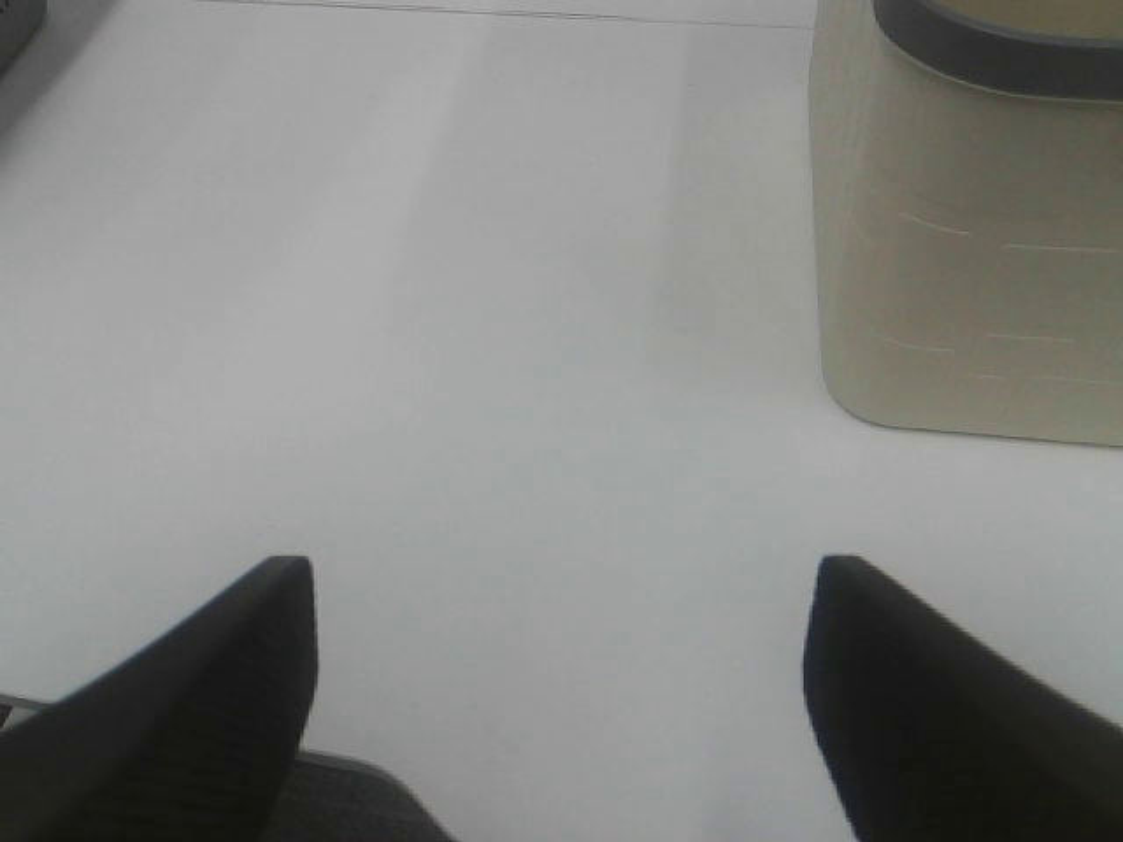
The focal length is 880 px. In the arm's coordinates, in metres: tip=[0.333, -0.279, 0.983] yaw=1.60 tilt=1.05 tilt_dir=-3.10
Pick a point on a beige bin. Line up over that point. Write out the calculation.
Beige bin: pixel (967, 246)
Where the gripper would land: below the picture
Offset right in the picture ≈ 0.151 m
Offset up in the picture ≈ 0.192 m
Picture right, in the arm's axes = (cos(yaw), sin(yaw)) = (cos(1.60), sin(1.60)) = (-0.029, 1.000)
Picture up, in the arm's axes = (-sin(yaw), cos(yaw)) = (-1.000, -0.029)
Move = offset right × picture right + offset up × picture up = 0.151 × (-0.029, 1.000) + 0.192 × (-1.000, -0.029) = (-0.196, 0.145) m
New position = tip + move = (0.333, -0.279) + (-0.196, 0.145) = (0.137, -0.134) m
Length of the move = √((-0.196)² + 0.145²) = 0.244 m
Already lined up (within 0.02 m)? 0.244 ≥ 0.02, so no
